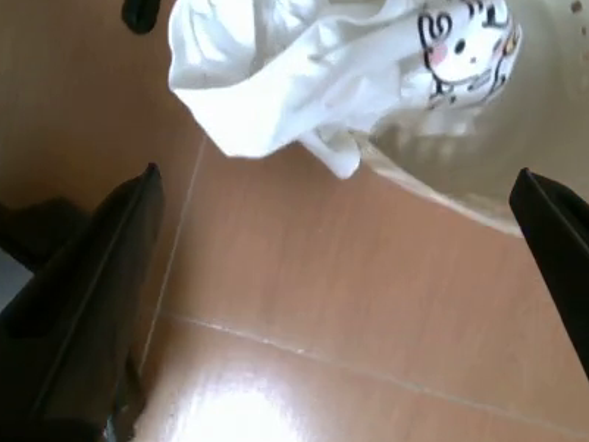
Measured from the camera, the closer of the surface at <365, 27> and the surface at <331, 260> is the surface at <365, 27>.
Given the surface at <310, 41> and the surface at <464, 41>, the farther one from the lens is the surface at <464, 41>.
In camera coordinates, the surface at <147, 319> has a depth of 69.9 cm.
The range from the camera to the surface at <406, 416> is 70.6 cm.
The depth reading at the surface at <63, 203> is 70.0 cm.
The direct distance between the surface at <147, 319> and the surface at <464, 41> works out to 55.4 cm.
